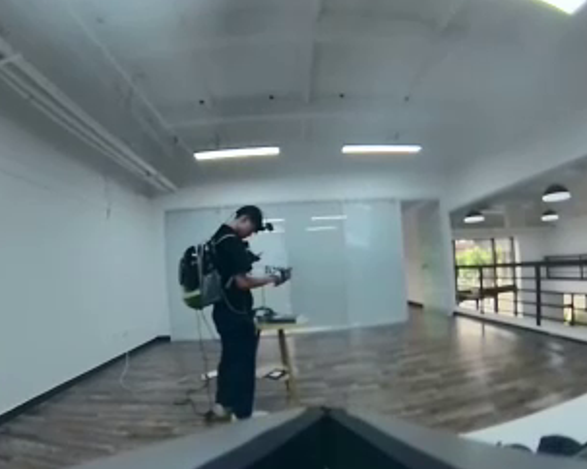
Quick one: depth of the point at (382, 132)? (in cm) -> 492.4 centimeters
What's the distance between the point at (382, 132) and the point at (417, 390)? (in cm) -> 423.0 centimeters
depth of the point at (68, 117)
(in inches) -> 92.7 inches
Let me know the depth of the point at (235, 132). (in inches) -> 184.7 inches
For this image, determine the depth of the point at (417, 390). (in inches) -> 81.8 inches
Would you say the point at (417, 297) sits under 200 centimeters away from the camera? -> Nope
